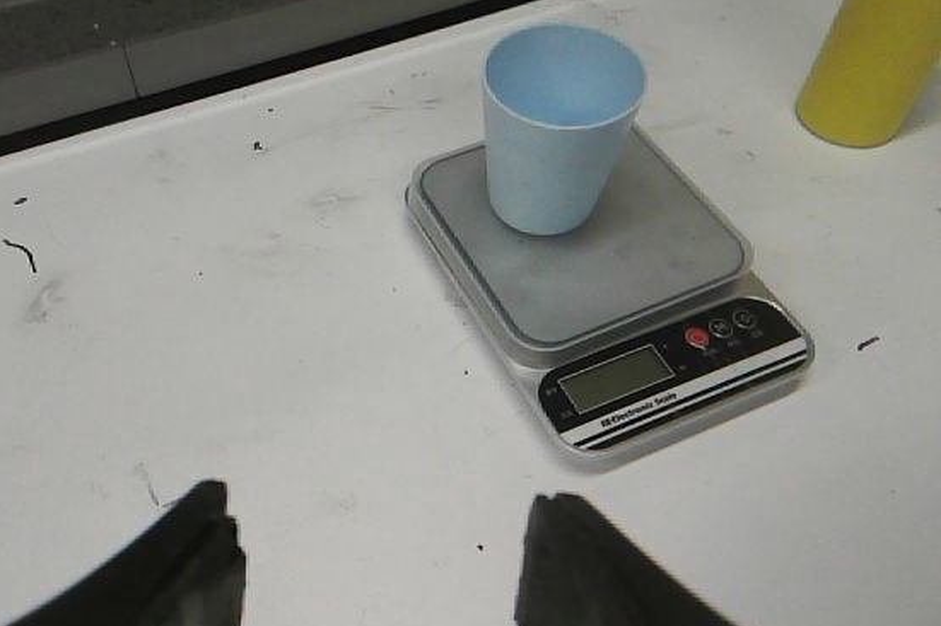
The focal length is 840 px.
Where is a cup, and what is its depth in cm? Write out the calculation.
Position in the image: (562, 86)
Edge pixels: (564, 24), (564, 231)
Size in pixels = 231 - 24 = 207 px
Actual size ≈ 9.9 cm
Depth = focal length · actual size / size in pixels = 840 · 9.9 / 207 = 40.2 cm
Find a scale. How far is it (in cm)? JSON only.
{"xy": [639, 333], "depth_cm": 42.6}
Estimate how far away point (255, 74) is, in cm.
57.9
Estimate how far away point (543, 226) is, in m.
0.431
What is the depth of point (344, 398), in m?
0.431
